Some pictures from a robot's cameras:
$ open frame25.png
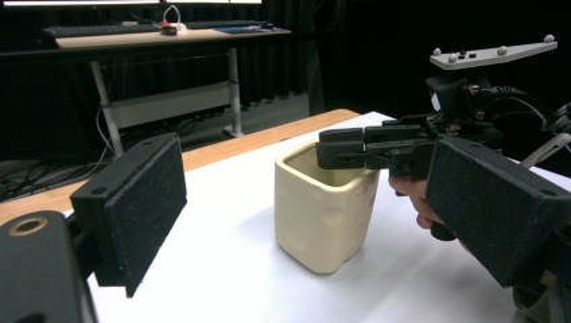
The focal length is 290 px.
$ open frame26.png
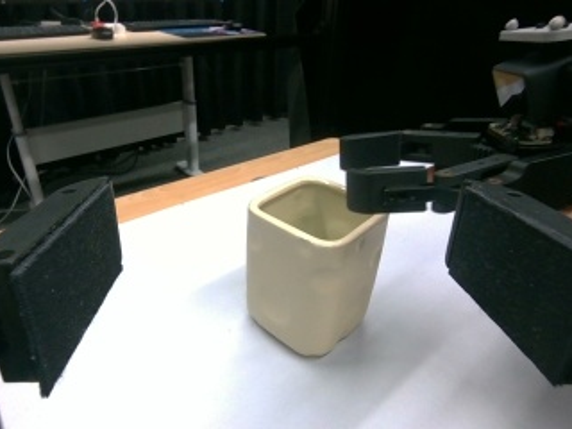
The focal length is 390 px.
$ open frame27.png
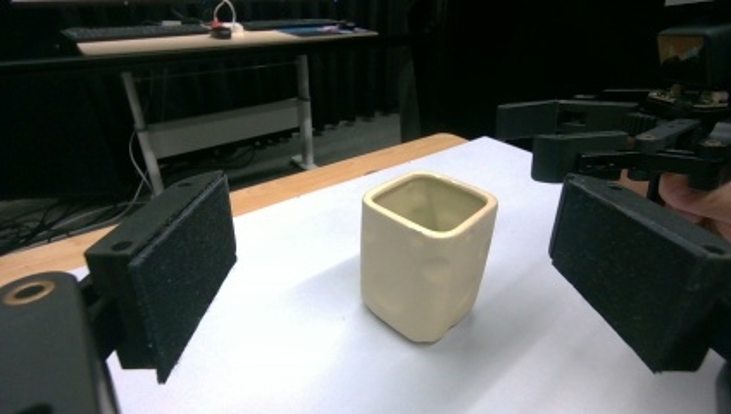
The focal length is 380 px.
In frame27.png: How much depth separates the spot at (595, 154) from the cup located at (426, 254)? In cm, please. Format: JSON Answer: {"value_cm": 6.6}
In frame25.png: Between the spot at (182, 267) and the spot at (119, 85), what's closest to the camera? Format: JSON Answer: {"value": "spot at (182, 267)"}
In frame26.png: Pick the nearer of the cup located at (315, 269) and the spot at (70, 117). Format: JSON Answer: {"value": "cup located at (315, 269)"}
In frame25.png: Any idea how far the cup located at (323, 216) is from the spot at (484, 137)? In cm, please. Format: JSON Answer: {"value_cm": 13.5}
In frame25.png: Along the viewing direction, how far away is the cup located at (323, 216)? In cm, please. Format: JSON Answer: {"value_cm": 25.0}
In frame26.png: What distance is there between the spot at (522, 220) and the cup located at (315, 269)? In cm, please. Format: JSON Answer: {"value_cm": 17.3}
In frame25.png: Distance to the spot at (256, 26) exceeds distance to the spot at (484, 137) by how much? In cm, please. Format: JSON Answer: {"value_cm": 135.9}
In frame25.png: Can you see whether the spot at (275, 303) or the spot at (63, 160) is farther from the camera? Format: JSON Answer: {"value": "spot at (63, 160)"}
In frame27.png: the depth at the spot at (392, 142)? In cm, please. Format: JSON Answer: {"value_cm": 241.6}
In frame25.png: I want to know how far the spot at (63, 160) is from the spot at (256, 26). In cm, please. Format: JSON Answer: {"value_cm": 142.0}
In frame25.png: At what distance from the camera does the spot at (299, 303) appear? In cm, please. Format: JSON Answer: {"value_cm": 26.7}
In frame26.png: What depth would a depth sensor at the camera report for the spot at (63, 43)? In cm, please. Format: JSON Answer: {"value_cm": 112.3}
